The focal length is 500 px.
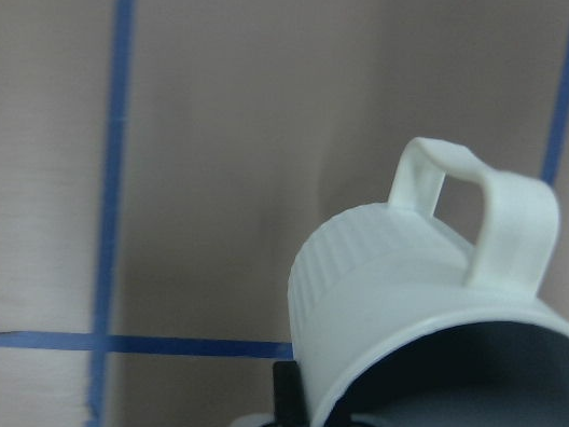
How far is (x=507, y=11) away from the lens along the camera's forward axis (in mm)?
281

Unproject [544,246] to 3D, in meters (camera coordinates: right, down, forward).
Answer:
(0.067, 0.008, 0.132)

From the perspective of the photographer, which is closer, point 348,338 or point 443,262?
point 348,338

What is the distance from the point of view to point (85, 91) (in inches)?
10.16

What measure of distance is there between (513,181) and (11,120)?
239mm

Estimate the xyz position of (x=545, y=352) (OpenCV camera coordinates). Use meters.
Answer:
(0.083, 0.044, 0.162)

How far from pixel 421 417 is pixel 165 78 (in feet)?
0.66

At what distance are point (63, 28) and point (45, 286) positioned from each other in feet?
0.45

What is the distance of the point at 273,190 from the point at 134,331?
0.11 metres

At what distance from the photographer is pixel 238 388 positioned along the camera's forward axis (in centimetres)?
29.6

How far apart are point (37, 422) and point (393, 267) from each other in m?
0.24

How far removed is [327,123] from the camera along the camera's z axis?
278 millimetres

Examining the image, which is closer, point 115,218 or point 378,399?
point 378,399

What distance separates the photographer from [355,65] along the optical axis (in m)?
0.27

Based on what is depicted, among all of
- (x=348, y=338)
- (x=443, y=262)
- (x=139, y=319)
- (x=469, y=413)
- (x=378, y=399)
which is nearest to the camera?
(x=348, y=338)

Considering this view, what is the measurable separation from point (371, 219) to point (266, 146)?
3.89 inches

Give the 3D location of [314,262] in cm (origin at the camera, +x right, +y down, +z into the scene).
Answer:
(1.1, 1.8, 18.2)

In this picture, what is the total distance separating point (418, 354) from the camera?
214 millimetres

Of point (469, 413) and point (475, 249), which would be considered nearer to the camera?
point (475, 249)

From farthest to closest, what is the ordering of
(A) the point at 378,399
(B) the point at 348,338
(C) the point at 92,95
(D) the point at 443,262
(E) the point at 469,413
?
(C) the point at 92,95 > (A) the point at 378,399 > (E) the point at 469,413 > (D) the point at 443,262 > (B) the point at 348,338

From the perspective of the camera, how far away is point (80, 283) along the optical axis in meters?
0.27

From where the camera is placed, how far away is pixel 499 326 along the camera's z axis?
0.18 metres

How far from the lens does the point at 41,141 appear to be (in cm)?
25.9
